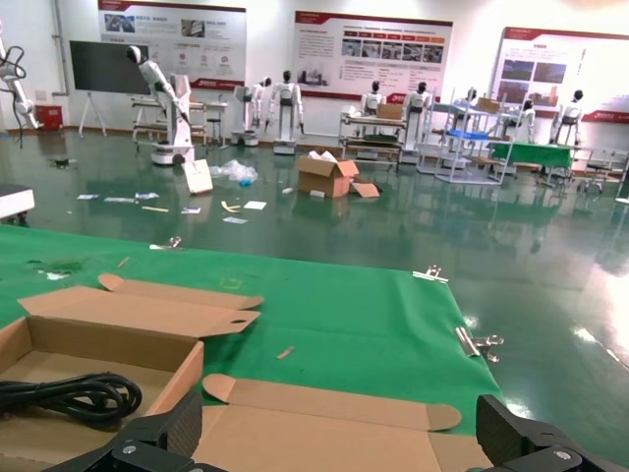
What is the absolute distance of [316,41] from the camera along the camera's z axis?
584.3cm

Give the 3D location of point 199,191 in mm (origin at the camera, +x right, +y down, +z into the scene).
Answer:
(-1284, -517, 4205)

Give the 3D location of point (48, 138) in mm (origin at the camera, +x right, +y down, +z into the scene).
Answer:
(-4538, -1702, 6450)

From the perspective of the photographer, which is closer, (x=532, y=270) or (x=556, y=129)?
(x=532, y=270)

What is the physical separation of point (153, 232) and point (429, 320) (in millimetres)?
2913

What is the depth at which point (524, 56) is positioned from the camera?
551.8 centimetres

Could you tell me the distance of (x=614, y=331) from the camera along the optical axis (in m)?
2.185

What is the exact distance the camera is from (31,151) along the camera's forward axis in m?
5.474

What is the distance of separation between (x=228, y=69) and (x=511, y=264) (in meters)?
5.116

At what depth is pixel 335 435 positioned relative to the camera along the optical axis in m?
0.422

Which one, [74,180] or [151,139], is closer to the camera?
[74,180]

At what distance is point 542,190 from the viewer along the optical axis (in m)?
5.349

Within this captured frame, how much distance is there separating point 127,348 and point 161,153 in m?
5.502

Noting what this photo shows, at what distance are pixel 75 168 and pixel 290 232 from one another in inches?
128.71

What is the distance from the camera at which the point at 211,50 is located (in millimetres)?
5994

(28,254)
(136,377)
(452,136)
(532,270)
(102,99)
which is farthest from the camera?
(102,99)

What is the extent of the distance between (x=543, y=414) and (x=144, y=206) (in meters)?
3.564

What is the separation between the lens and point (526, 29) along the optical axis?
17.787ft

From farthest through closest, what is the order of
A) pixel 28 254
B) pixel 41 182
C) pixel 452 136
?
pixel 452 136 > pixel 41 182 > pixel 28 254

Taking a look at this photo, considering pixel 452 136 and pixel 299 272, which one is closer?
pixel 299 272

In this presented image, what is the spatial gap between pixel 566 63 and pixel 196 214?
219.64 inches

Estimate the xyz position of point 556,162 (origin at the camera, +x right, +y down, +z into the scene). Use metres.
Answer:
(3.188, -1.007, 5.064)

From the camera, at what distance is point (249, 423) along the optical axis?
1.401ft
